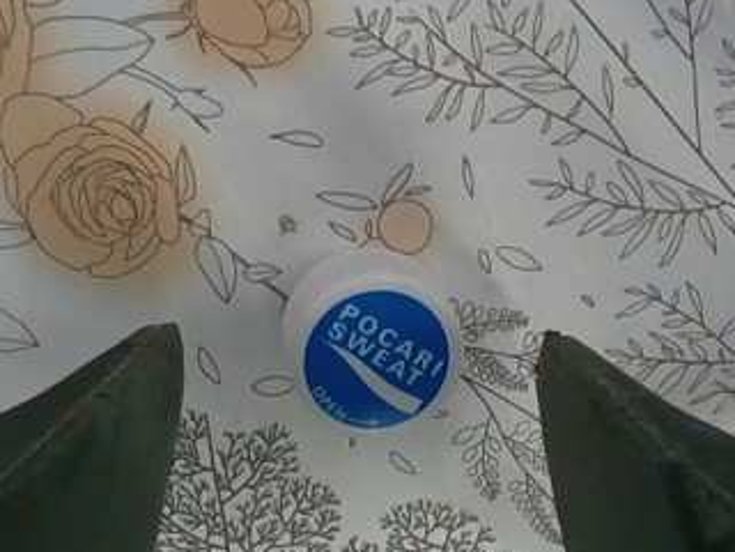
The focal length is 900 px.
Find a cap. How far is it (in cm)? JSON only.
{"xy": [373, 346], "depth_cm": 14.8}
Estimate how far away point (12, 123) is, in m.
0.146
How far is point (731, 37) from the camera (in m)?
0.159
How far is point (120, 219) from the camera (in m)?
0.152
